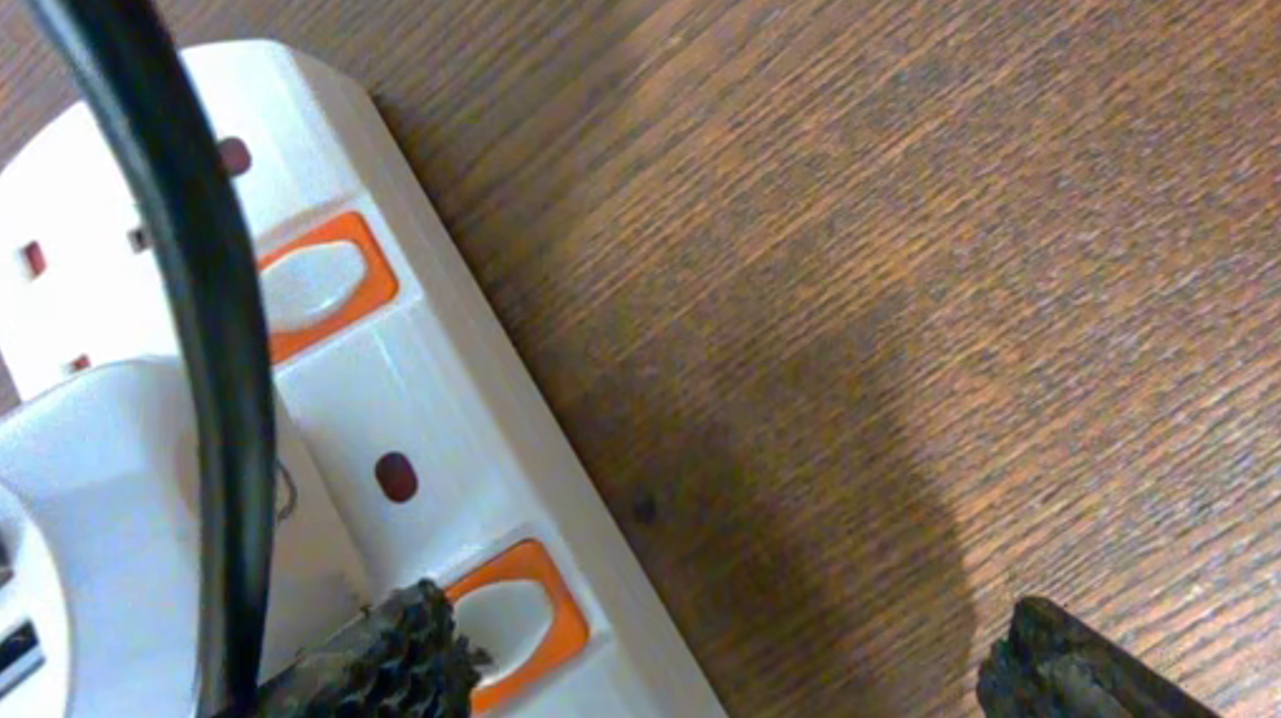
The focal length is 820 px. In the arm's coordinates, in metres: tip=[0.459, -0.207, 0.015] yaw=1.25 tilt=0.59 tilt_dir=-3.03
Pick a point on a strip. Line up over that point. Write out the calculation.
Strip: at (442, 474)
Where the gripper would land: (778, 591)
Gap right in the picture ≈ -0.039 m
Gap up in the picture ≈ 0.016 m
Picture right, in the arm's axes = (cos(yaw), sin(yaw)) = (cos(1.25), sin(1.25)) = (0.315, 0.949)
Picture up, in the arm's axes = (-sin(yaw), cos(yaw)) = (-0.949, 0.315)
Move = gap right × picture right + gap up × picture up = -0.039 × (0.315, 0.949) + 0.016 × (-0.949, 0.315) = (-0.027, -0.032) m
Target = tip + move = (0.459, -0.207) + (-0.027, -0.032) = (0.432, -0.239) m
Length of the move = √((-0.027)² + (-0.032)²) = 0.042 m
Lined up before moving (within 0.02 m)? 0.042 ≥ 0.02, so no
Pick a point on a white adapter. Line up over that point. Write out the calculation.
White adapter: at (61, 563)
Where the gripper would land: (778, 591)
Gap right in the picture ≈ -0.055 m
Gap up in the picture ≈ 0.010 m
Picture right, in the arm's axes = (cos(yaw), sin(yaw)) = (cos(1.25), sin(1.25)) = (0.315, 0.949)
Picture up, in the arm's axes = (-sin(yaw), cos(yaw)) = (-0.949, 0.315)
Move = gap right × picture right + gap up × picture up = -0.055 × (0.315, 0.949) + 0.010 × (-0.949, 0.315) = (-0.027, -0.049) m
Target = tip + move = (0.459, -0.207) + (-0.027, -0.049) = (0.432, -0.256) m
Length of the move = √((-0.027)² + (-0.049)²) = 0.056 m
Lined up before moving (within 0.02 m)? 0.056 ≥ 0.02, so no
